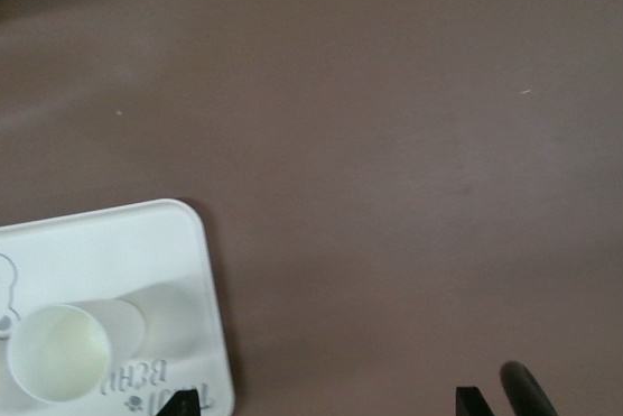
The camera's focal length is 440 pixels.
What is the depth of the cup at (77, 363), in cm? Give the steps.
Real size ≈ 7.7 cm
Endpoints: (72, 304), (80, 396)
Size in pixels = √((80 - 72)² + (396 - 304)²) = 92 px
Distance = focal length × real size / size in pixels = 440 × 7.7 / 92 = 36.8 cm
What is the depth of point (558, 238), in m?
0.410
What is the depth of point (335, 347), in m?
0.410
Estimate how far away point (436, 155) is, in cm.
40.7
